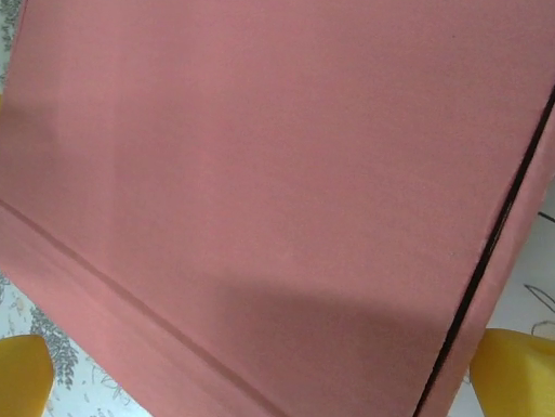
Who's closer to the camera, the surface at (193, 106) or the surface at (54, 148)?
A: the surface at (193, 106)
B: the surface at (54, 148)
A: the surface at (193, 106)
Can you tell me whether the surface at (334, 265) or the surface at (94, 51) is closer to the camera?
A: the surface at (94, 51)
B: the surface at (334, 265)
B: the surface at (334, 265)
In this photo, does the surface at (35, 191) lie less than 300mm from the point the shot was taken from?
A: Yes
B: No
A: Yes
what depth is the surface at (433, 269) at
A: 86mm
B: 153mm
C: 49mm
A: 86mm
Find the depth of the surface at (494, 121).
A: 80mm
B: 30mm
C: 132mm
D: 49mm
A: 80mm
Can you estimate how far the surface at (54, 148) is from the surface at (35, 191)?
20mm
